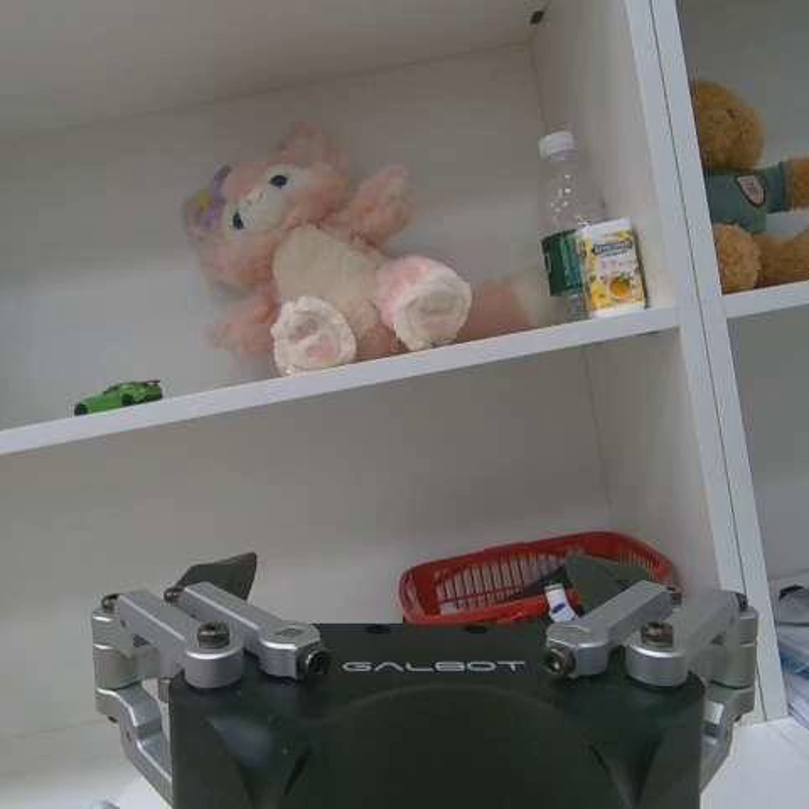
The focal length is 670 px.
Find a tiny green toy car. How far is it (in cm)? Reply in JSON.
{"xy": [133, 391], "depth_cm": 58.7}
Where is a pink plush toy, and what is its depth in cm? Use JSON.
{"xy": [280, 231], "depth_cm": 64.0}
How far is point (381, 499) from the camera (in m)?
0.756
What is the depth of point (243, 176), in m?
0.657
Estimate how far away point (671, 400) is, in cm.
55.4
